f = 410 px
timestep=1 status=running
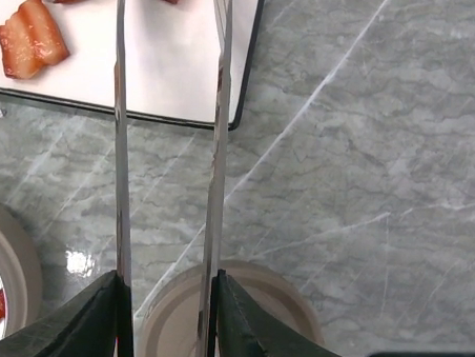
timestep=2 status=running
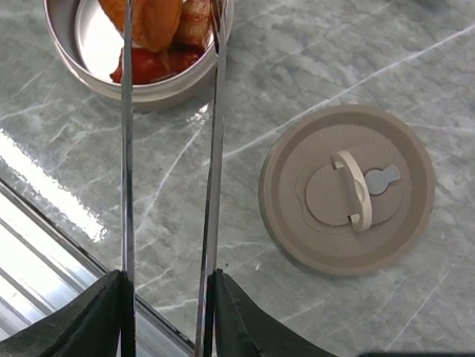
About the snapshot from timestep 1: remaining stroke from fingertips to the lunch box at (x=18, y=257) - 2 inches
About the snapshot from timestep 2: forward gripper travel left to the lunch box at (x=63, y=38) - 7 inches
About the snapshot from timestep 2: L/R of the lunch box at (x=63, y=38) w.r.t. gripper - left
